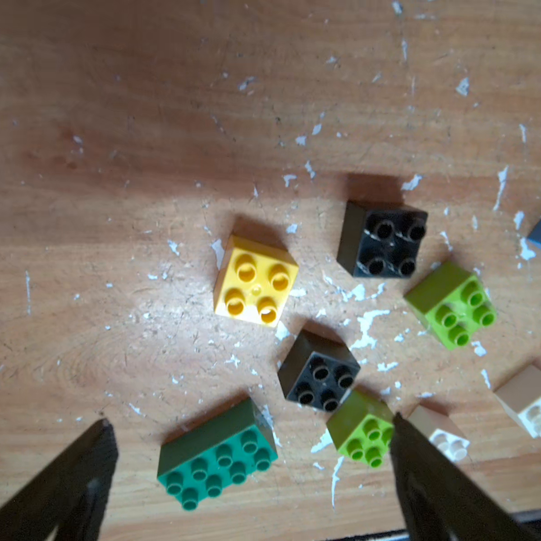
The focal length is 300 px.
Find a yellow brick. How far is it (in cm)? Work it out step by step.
Position in the image: (257, 277)
Opposite edges: (219, 273), (289, 293)
Size in the image = sqrt((289 - 219)^2 + (293 - 273)^2) = 73 px
Actual size: about 3.3 cm
Depth = focal length * actual size / size in the image = 300 * 3.3 / 73 = 13.6 cm
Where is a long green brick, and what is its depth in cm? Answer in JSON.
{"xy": [226, 449], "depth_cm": 17.1}
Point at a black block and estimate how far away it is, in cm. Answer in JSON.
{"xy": [383, 228], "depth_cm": 13.9}
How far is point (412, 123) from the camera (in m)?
0.144
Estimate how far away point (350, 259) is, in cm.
14.8
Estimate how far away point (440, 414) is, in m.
0.215
